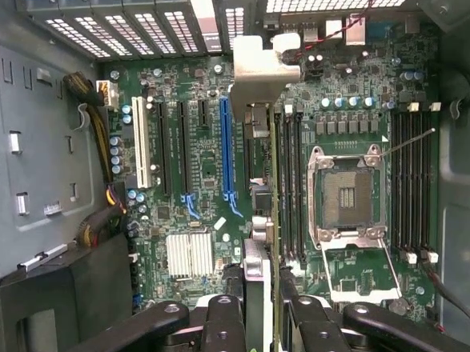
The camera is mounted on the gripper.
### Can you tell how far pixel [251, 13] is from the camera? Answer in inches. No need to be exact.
9 in.

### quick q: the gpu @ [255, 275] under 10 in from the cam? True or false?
True.

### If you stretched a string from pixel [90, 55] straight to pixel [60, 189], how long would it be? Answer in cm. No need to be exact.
13 cm.

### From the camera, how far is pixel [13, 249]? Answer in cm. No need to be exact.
19 cm.

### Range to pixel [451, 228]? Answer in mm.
292 mm.

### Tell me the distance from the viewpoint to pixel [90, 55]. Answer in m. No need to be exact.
0.29 m.

